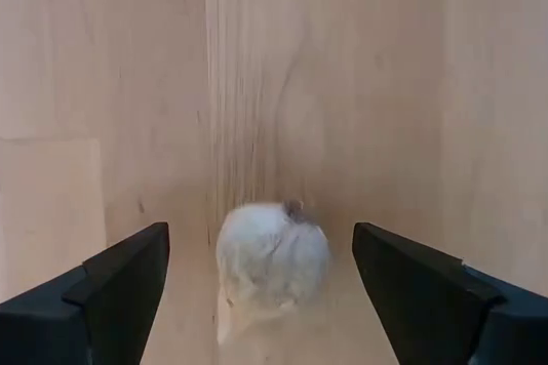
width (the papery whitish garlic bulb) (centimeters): 3
